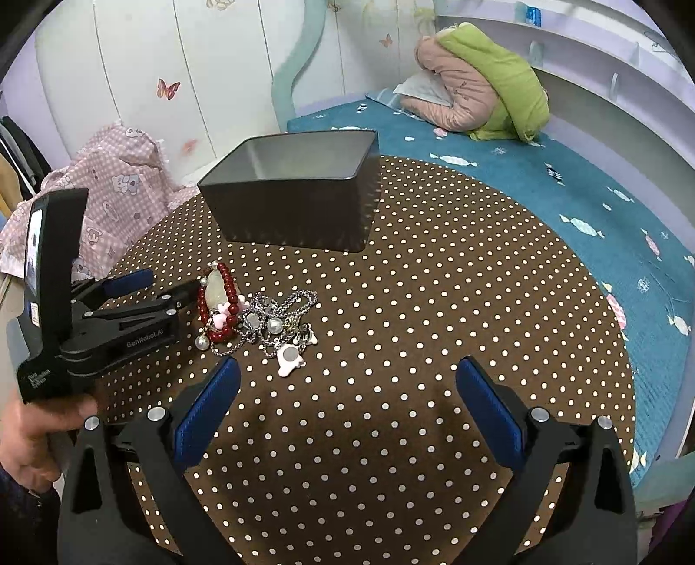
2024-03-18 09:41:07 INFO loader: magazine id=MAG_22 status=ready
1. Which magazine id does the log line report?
MAG_22
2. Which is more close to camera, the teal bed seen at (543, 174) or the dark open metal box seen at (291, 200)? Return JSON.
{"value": "dark open metal box"}
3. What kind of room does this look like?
It looks like a bedroom, with a bed in the background.
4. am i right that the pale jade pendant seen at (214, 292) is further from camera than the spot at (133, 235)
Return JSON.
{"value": false}
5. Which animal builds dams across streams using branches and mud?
The beaver
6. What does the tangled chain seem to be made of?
It looks like silver-coloured metal.
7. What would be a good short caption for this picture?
Jewellery beside a dark box
